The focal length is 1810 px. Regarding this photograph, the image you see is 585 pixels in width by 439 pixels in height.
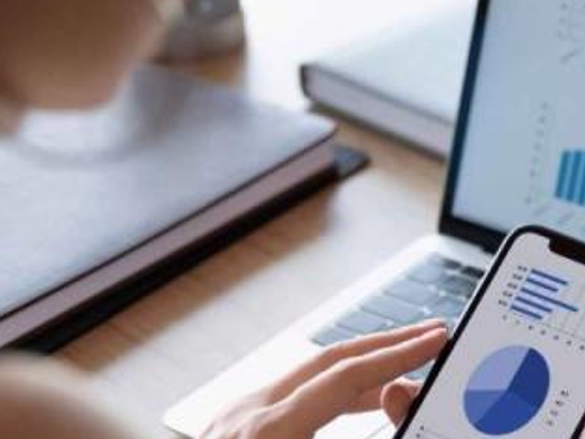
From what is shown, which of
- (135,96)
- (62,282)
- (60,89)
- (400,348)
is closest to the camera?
(60,89)

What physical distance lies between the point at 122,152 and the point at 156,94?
0.37 feet

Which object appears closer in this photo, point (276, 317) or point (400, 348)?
point (400, 348)

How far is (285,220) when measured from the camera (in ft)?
3.86

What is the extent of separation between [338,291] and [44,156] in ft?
1.92

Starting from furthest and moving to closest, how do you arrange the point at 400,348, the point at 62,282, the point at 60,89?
the point at 62,282
the point at 400,348
the point at 60,89

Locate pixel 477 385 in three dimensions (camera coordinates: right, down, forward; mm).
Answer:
(91, 82, 890)

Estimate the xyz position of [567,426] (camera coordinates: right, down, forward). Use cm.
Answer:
(13, 10, 86)

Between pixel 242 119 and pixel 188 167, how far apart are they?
0.07 metres

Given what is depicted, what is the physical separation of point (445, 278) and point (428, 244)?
4 centimetres

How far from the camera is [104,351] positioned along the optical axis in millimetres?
1057

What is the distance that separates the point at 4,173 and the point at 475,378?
411 millimetres

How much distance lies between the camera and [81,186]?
1.16 meters

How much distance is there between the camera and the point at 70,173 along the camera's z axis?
3.85ft

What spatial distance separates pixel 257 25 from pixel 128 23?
921 mm

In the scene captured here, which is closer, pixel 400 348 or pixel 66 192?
pixel 400 348

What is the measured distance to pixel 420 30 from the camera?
52.4 inches

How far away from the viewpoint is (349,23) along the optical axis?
1412mm

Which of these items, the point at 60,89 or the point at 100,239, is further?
the point at 100,239

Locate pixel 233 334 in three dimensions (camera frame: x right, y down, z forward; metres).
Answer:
(-0.03, 0.07, 1.07)

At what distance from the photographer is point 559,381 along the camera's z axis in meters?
0.87

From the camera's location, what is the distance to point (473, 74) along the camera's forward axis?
1.10m

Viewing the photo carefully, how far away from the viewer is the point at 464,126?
3.63 feet
